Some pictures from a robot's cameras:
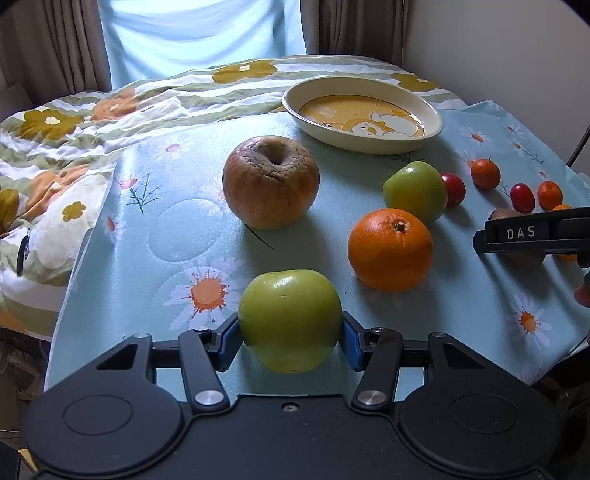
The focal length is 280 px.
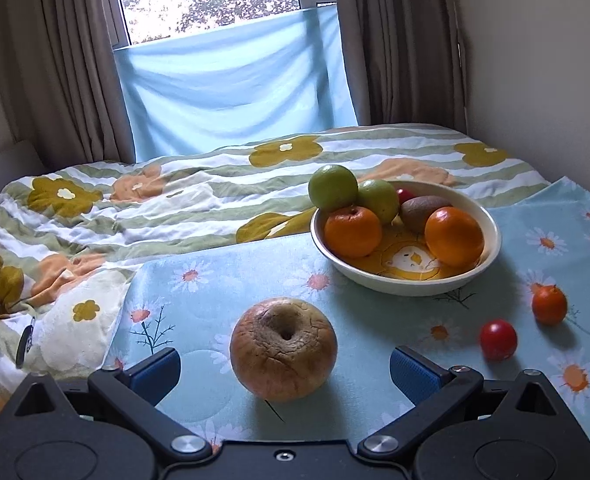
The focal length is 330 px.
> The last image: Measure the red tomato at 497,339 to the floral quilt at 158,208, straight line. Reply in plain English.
I'd say 99.2 cm.
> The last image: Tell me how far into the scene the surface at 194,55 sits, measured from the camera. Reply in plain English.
137.1 cm, roughly.
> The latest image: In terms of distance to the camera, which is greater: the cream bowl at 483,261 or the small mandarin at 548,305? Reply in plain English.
the cream bowl
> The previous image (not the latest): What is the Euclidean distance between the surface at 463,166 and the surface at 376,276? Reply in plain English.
Roughly 22.6 cm in a straight line.
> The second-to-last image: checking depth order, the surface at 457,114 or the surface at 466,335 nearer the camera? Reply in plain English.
The surface at 466,335 is nearer the lens.
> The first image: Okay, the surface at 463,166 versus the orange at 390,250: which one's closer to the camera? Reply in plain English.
The orange at 390,250 is nearer the lens.
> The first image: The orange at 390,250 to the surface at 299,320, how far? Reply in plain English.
My estimate is 7.4 cm.
